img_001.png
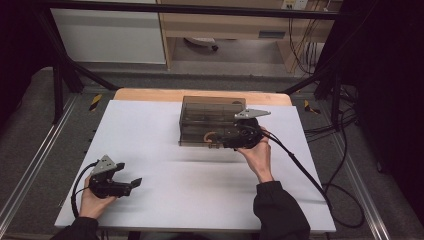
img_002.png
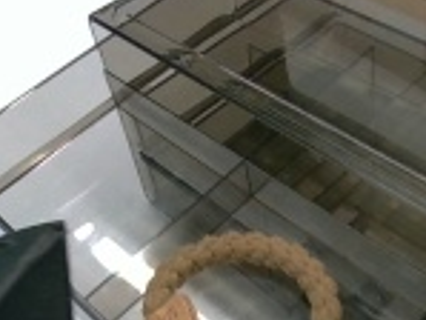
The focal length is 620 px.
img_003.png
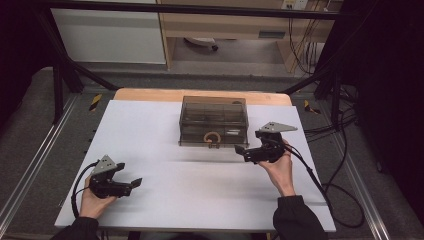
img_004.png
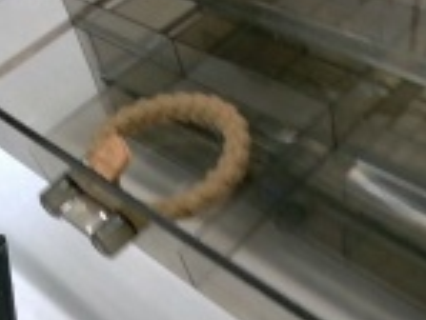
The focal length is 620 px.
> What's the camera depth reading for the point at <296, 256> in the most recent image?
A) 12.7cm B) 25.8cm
B)
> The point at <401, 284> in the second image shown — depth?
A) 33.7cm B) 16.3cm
B)
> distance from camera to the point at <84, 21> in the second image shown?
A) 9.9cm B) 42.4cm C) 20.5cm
B)
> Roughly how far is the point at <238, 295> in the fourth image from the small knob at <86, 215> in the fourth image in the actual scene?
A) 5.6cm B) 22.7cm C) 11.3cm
A)
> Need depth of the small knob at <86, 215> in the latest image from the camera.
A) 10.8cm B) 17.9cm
B)
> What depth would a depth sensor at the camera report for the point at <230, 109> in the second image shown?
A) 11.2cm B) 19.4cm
B)
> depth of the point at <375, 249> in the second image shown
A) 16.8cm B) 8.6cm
A)
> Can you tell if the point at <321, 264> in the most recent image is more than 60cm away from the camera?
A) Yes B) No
B)
